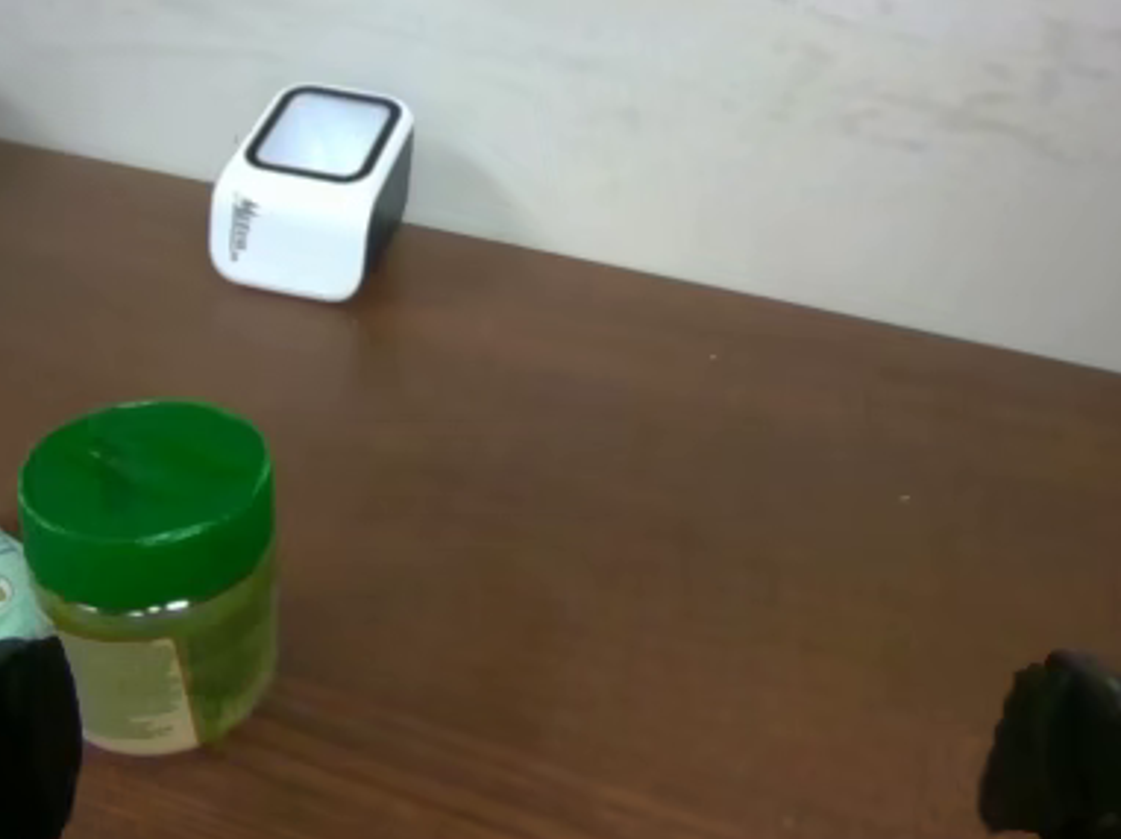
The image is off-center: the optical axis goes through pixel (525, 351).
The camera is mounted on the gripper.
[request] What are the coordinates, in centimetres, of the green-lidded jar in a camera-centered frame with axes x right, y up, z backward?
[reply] -10.2, -3.5, -25.5
